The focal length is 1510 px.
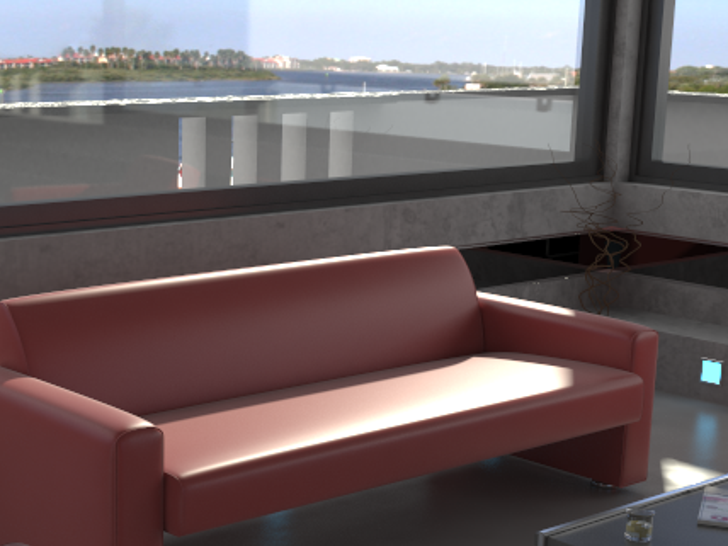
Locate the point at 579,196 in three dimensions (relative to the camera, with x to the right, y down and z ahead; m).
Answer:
(1.12, -0.40, 8.18)

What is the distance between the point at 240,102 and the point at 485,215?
62.9 inches

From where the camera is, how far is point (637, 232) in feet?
27.3

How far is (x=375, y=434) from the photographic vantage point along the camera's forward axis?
16.0 ft

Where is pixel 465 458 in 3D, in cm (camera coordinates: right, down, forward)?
(34, 63, 518)

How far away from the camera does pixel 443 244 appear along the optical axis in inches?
295

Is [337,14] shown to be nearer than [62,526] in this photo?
No

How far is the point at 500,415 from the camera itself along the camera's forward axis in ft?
17.3

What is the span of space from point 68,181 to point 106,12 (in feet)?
2.27

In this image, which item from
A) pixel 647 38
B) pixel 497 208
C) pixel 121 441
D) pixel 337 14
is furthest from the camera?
pixel 647 38

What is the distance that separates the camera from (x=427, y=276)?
6249 millimetres

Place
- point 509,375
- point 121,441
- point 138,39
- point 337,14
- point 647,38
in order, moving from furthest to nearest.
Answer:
point 647,38
point 337,14
point 138,39
point 509,375
point 121,441

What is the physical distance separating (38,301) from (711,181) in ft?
14.0

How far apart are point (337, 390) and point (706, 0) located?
12.1 ft

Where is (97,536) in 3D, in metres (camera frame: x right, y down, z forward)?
(-0.77, 0.77, 4.31)

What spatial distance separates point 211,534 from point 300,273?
1090 mm

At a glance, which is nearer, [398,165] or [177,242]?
[177,242]

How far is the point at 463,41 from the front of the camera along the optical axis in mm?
7605

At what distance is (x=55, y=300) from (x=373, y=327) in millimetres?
1415

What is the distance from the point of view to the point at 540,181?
26.4 feet

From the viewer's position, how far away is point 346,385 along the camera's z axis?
18.2ft

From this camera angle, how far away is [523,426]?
538cm

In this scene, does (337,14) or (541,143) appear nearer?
(337,14)
